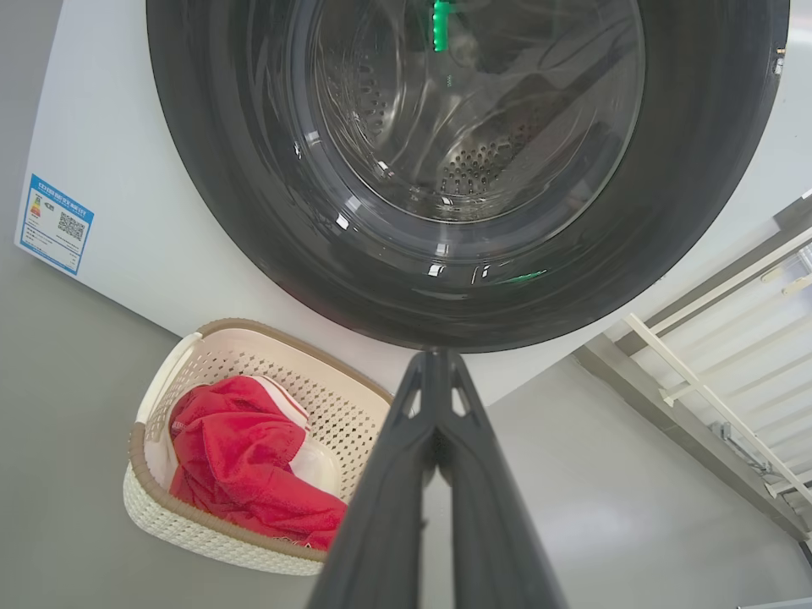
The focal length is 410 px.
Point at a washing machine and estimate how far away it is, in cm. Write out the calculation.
Location: (399, 176)
Edge pixels: (19, 200), (793, 200)
Span in pixels = 793 - 19 = 774 px
Real span ≈ 79.7 cm
Depth = focal length × real span / span in pixels = 410 × 79.7 / 774 = 42.2 cm
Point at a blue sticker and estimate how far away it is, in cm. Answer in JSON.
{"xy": [57, 221], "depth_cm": 44.0}
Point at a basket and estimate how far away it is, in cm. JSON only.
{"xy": [234, 348], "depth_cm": 48.3}
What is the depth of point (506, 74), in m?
0.36
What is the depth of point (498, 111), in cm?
38.1
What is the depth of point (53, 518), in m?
0.35
